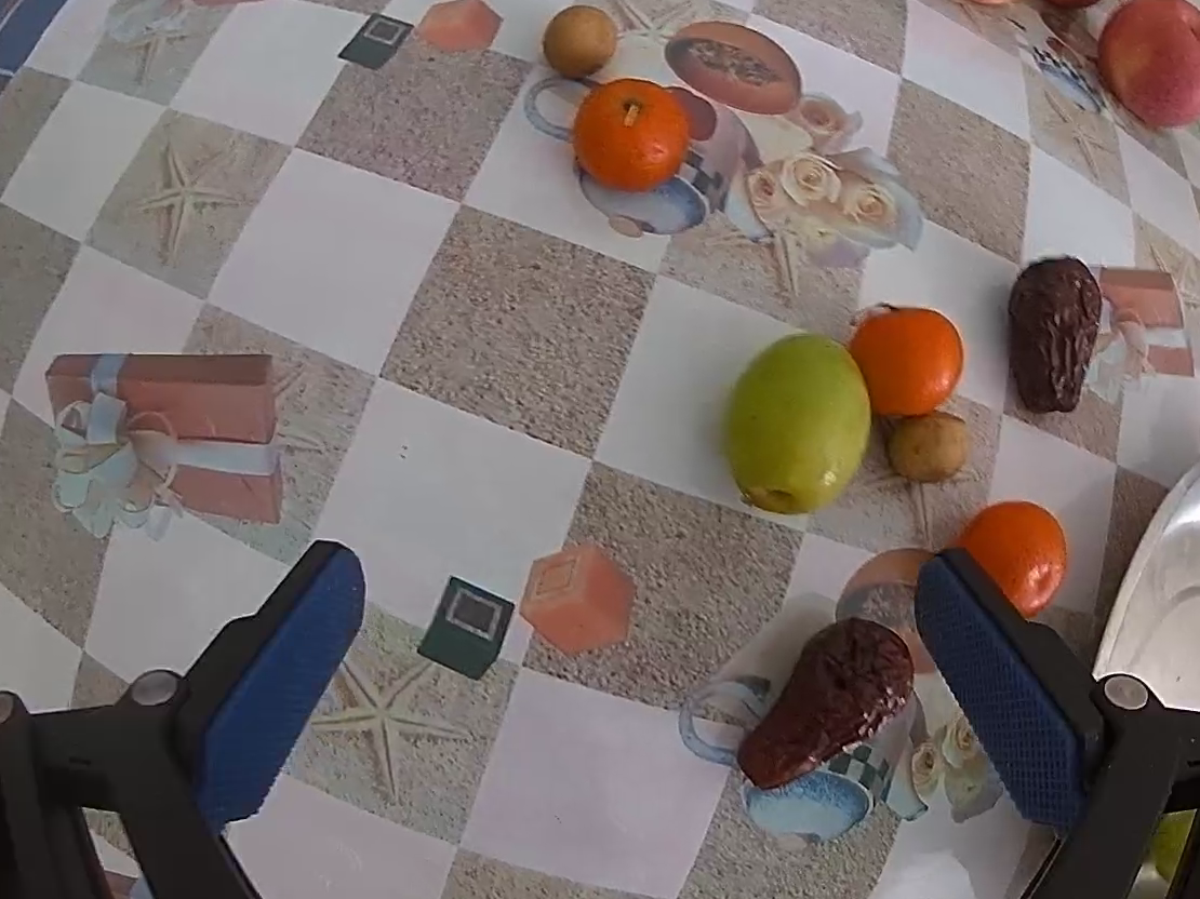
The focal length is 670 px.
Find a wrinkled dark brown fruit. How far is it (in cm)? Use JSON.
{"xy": [848, 681], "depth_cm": 15.6}
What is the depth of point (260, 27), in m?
0.215
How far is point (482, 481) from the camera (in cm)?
18.3
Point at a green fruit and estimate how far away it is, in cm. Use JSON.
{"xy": [799, 403], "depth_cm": 16.6}
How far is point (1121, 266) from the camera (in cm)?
24.1
